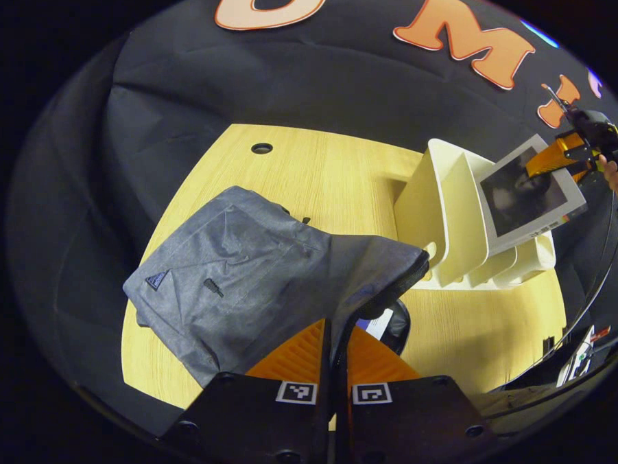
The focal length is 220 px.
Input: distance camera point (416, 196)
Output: 16.6 cm
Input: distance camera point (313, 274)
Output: 15.9 cm
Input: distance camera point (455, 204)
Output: 16.3 cm
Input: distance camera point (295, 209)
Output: 20.4 cm
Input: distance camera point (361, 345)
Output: 9.5 cm
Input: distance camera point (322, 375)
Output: 7.1 cm
